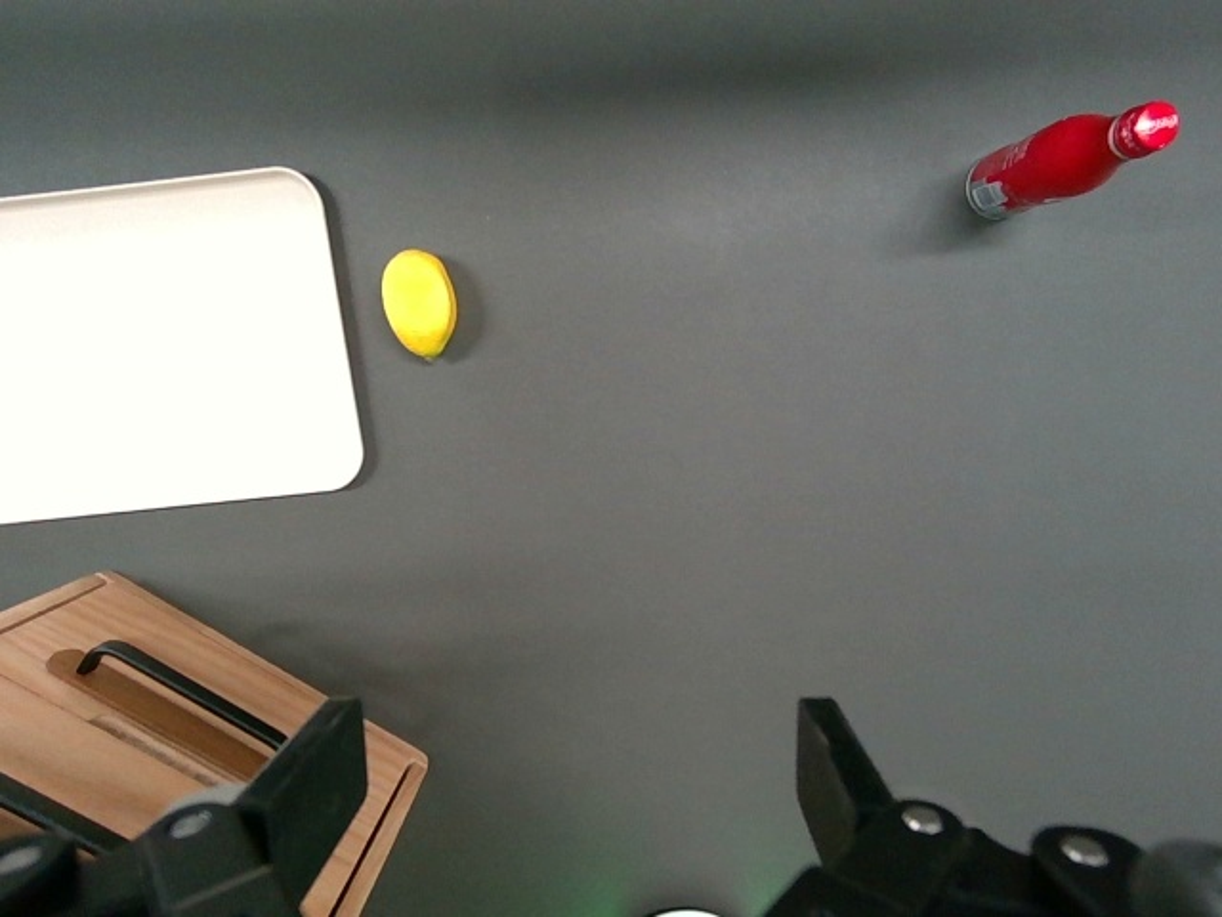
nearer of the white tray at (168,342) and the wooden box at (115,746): wooden box
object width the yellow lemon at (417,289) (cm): 5.3
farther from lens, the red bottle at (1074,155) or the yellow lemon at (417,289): yellow lemon
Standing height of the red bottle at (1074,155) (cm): 19.4
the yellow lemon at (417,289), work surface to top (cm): 4.2
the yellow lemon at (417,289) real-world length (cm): 8.3
